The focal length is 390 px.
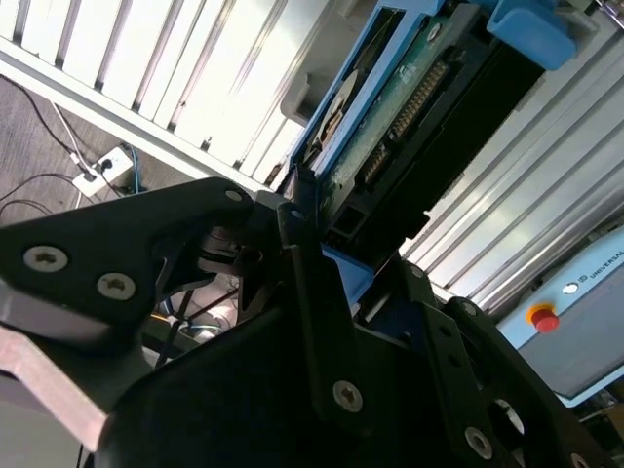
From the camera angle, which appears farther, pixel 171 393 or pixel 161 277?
pixel 161 277

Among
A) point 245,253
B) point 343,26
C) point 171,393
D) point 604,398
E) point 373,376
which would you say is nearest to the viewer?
point 171,393

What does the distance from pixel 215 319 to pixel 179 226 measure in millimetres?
1722

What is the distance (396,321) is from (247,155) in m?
0.353

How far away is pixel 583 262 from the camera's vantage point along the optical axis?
45.4 cm

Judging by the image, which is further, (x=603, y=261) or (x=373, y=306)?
(x=603, y=261)

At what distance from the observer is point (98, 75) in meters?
0.388

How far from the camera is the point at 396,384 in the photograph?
0.081m

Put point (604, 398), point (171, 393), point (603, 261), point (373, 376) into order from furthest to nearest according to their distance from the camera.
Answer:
point (604, 398) → point (603, 261) → point (373, 376) → point (171, 393)

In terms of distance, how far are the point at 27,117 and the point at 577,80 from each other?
1.504 meters

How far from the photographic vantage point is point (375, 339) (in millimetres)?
90

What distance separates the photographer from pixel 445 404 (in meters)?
0.074

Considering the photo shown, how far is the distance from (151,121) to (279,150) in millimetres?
140

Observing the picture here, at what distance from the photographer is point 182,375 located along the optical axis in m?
0.062

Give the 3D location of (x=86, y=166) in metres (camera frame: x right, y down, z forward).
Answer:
(-0.772, -0.228, 1.323)

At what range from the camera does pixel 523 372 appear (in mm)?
99

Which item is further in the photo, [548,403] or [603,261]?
[603,261]

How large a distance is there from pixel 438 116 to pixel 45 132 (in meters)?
1.527

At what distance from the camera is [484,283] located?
525mm

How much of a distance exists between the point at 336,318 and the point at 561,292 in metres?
0.503

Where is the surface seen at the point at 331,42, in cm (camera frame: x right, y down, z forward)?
(2.0, -17.7, 35.9)

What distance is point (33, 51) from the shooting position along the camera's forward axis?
1.233ft

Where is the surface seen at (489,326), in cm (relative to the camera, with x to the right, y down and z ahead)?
(5.4, 2.8, 11.5)
